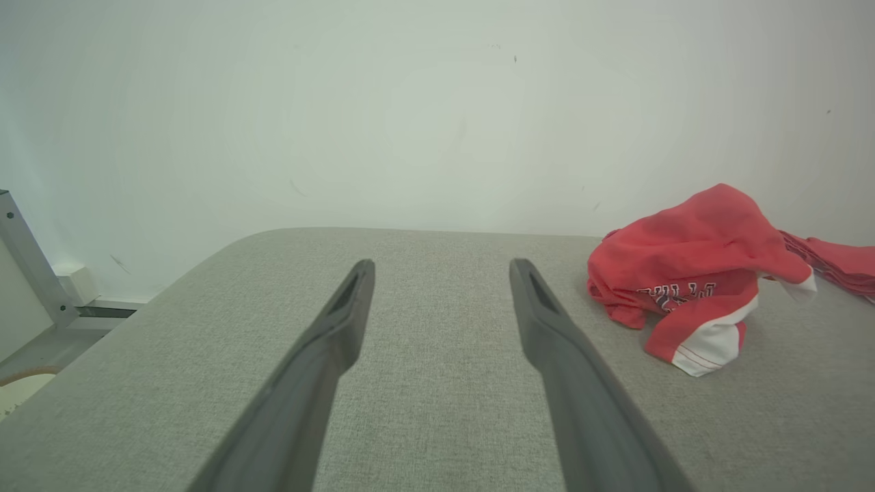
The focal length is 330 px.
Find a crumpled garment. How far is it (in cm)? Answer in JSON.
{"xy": [690, 232], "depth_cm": 25.7}
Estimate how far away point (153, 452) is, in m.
0.20
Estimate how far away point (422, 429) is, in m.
0.21
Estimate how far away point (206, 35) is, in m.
0.54
